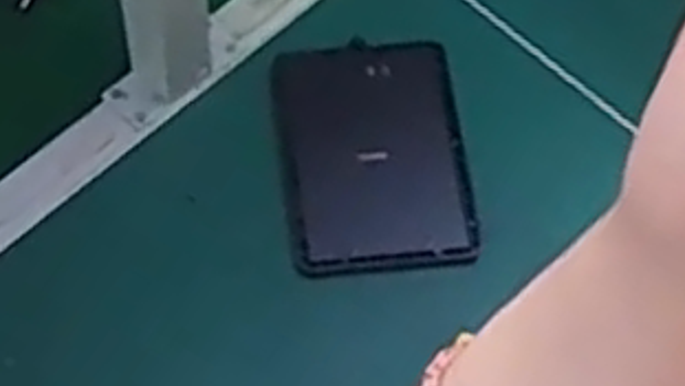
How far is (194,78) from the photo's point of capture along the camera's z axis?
0.96m

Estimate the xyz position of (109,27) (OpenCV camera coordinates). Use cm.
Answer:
(-16.8, -11.9, 97.5)

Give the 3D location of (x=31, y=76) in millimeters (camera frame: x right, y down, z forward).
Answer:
(-221, -83, 961)

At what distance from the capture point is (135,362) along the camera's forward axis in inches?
34.58

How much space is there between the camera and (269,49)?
99.2 centimetres

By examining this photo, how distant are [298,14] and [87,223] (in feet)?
0.75

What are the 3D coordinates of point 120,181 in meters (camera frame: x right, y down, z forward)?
(-0.154, -0.008, 0.941)

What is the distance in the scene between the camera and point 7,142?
3.064ft

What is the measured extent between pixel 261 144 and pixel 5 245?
188 mm

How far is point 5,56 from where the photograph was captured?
3.225ft

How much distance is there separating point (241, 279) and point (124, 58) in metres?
0.19

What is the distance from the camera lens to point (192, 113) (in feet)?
3.17

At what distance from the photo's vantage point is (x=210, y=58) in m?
0.96

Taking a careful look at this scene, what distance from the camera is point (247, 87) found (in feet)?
3.20

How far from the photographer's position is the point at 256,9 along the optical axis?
1.01 m

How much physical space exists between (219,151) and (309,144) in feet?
0.21
